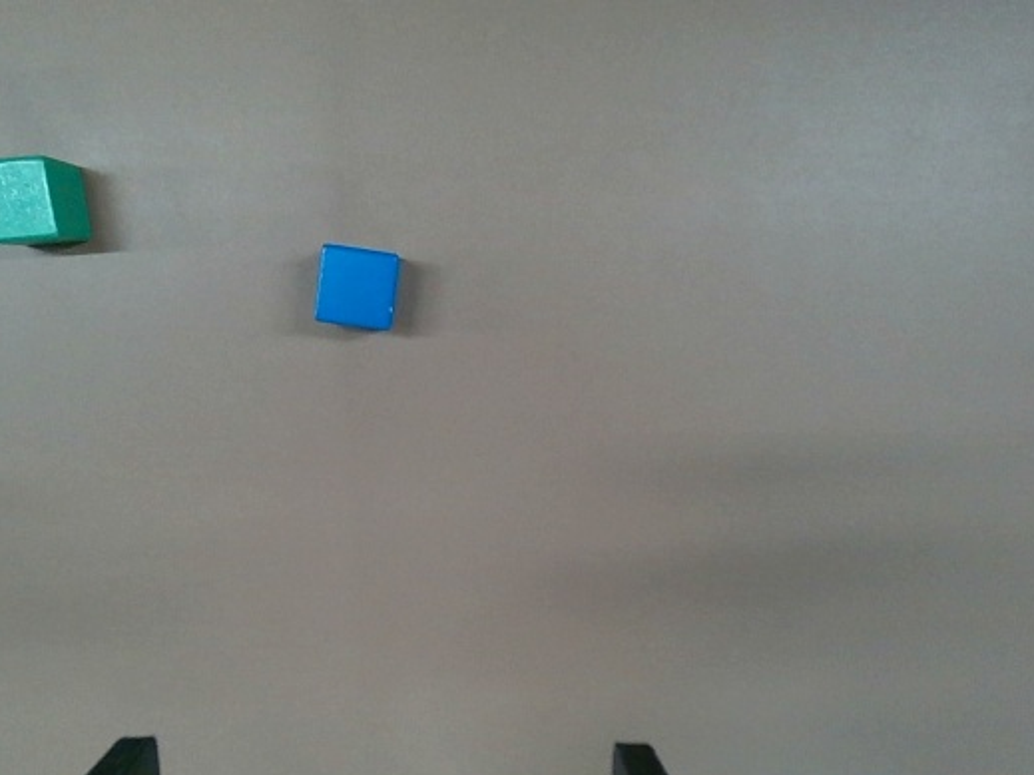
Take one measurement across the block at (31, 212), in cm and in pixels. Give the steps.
True span: about 5.3 cm
Opposite edges: (27, 156), (34, 243)
Span in pixels = sqrt((34 - 27)^2 + (243 - 156)^2) = 87 px
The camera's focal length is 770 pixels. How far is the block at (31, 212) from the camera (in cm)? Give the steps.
Distance = focal length * true span / span in pixels = 770 * 5.3 / 87 = 46.9 cm
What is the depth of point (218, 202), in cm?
53.5
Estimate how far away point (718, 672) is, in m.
0.624
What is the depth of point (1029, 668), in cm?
62.4
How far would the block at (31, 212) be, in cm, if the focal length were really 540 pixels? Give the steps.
Distance = focal length * true span / span in pixels = 540 * 5.3 / 87 = 32.9 cm
